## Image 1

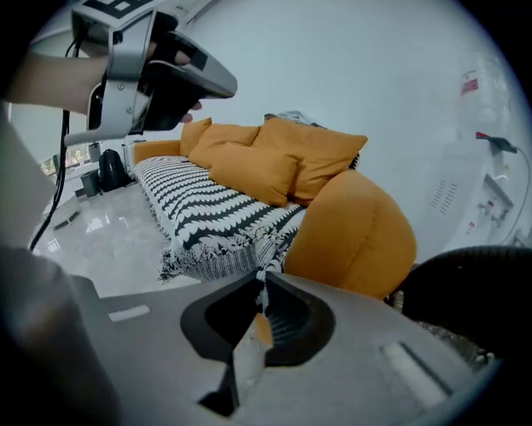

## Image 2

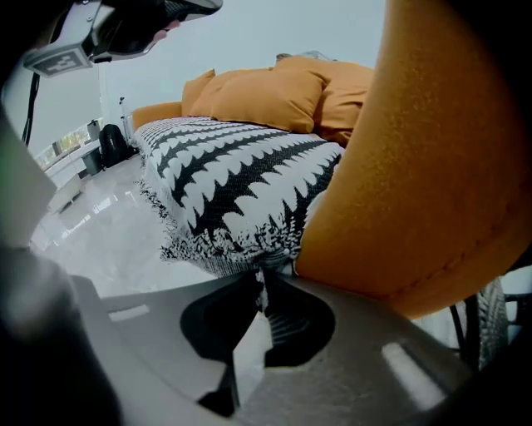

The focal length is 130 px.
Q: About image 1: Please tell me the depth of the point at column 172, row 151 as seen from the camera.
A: 97.6 cm
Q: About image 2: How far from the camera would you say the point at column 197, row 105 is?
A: 55.4 cm
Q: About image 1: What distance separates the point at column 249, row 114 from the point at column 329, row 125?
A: 53.7 cm
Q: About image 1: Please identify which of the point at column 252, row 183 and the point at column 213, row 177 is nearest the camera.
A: The point at column 252, row 183
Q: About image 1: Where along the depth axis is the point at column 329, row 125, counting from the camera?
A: 51.2 cm
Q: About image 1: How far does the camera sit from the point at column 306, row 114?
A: 54.8 cm
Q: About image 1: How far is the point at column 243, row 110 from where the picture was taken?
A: 74.4 cm
